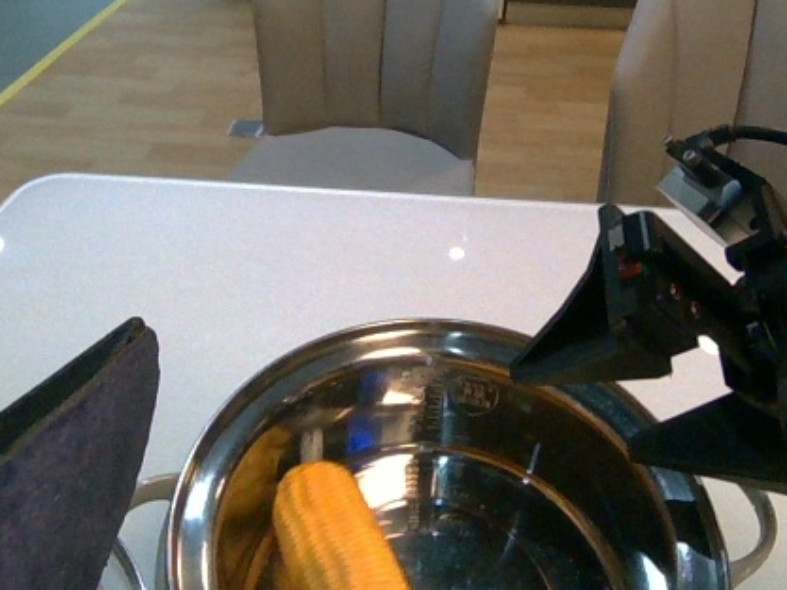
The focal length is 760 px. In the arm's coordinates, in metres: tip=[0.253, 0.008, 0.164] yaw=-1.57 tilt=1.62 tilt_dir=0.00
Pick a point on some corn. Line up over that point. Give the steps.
Corn: at (346, 573)
Where the gripper would land: below the image
Gap right in the image ≈ -0.023 m
Gap up in the image ≈ 0.131 m
Image right, in the arm's axes = (cos(yaw), sin(yaw)) = (cos(-1.57), sin(-1.57)) = (0.001, -1.000)
Image up, in the arm's axes = (-sin(yaw), cos(yaw)) = (1.000, 0.001)
Move = gap right * image right + gap up * image up = -0.023 * (0.001, -1.000) + 0.131 * (1.000, 0.001) = (0.131, 0.023) m
New position = tip + move = (0.253, 0.008) + (0.131, 0.023) = (0.384, 0.031) m
Length of the move = sqrt(0.131^2 + 0.023^2) = 0.133 m
Lined up before moving (within 0.02 m)? 0.133 >= 0.02, so no
